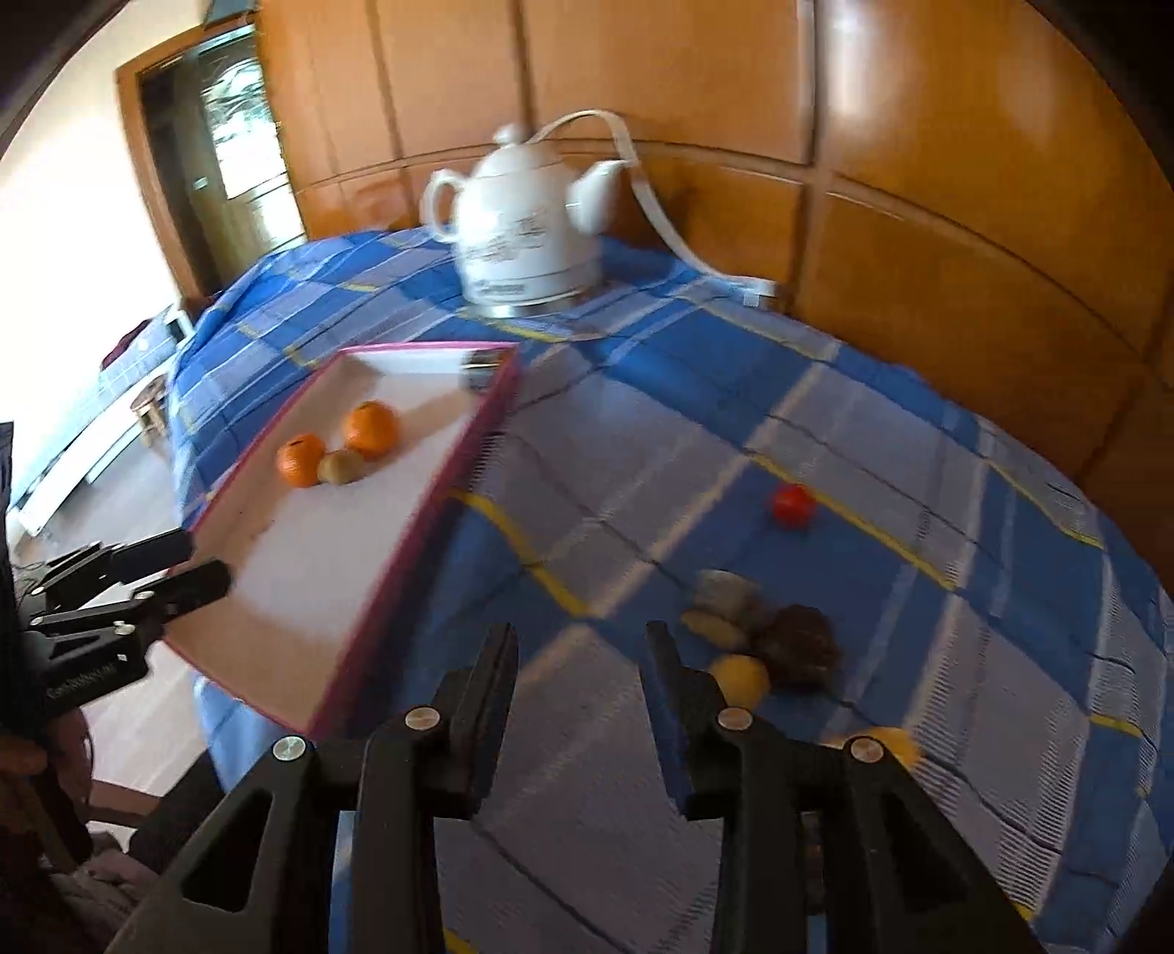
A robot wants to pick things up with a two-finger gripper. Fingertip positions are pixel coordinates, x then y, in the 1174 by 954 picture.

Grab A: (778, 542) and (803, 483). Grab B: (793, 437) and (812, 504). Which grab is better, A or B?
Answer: A

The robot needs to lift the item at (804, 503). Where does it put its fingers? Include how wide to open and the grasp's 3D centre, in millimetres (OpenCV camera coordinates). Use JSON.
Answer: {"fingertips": [[767, 541], [813, 483]], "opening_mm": 60, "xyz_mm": [126, -2, 245]}

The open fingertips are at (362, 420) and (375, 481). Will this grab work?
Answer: Yes

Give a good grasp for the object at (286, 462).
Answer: [[332, 442], [342, 489]]

